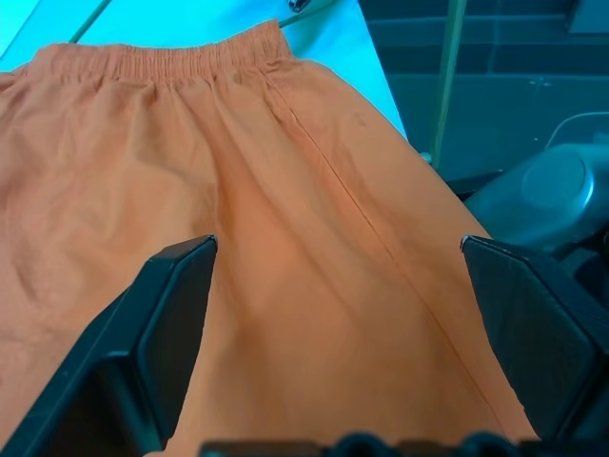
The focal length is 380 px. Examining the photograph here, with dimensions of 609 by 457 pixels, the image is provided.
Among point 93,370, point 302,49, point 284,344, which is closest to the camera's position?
point 93,370

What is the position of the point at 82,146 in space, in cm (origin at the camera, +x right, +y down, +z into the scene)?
(-12.3, -4.6, 20.4)

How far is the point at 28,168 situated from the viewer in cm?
19.7

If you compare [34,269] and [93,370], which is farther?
[34,269]

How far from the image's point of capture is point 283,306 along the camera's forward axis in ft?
0.478

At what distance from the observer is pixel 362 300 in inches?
5.53

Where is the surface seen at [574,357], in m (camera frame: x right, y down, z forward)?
(0.046, 0.022, 0.063)

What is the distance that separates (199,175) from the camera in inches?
7.19

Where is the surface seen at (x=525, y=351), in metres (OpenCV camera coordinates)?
(0.046, 0.025, 0.077)

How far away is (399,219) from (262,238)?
0.194 ft

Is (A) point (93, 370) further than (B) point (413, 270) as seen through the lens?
No

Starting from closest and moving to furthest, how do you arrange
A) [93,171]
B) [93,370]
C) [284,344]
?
[93,370] < [284,344] < [93,171]

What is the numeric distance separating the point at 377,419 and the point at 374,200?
89 millimetres

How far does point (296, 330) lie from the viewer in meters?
0.140

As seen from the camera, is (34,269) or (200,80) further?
(200,80)

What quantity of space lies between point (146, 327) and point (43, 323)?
0.119 m

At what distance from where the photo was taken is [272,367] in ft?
0.435

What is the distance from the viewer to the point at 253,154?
0.187m

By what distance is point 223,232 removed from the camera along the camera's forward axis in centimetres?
16.6

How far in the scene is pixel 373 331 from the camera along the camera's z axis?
13.3cm

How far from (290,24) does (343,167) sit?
0.618 feet

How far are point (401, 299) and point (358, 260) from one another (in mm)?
23

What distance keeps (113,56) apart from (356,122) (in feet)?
0.546
